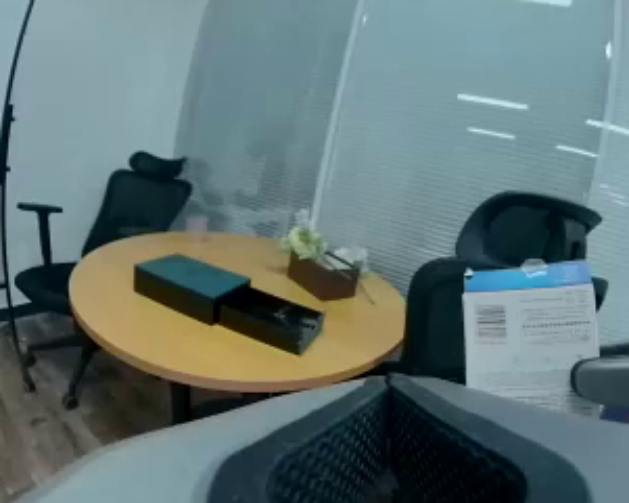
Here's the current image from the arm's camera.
Please tell me the depth of the spot at (241, 261) as seen from the camera. Use centimeters. Leave out the unit.
Answer: 109.6
Which is at less depth: the spot at (182, 218) or the spot at (477, 316)?
Answer: spot at (477, 316)
What distance is the spot at (529, 120) from the camera at in centimeters? Leave out the unit.
Answer: 93.6
